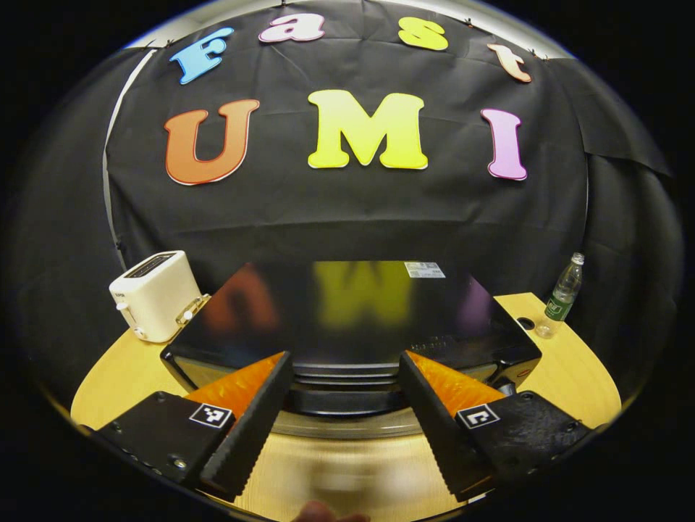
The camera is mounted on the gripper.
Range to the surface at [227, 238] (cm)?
I'd estimate 55.9 centimeters.
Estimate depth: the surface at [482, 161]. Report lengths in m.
Looks like 0.516 meters.
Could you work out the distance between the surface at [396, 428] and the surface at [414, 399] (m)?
My estimate is 0.109 meters.
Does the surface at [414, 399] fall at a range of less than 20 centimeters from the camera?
yes
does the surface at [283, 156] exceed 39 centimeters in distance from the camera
yes
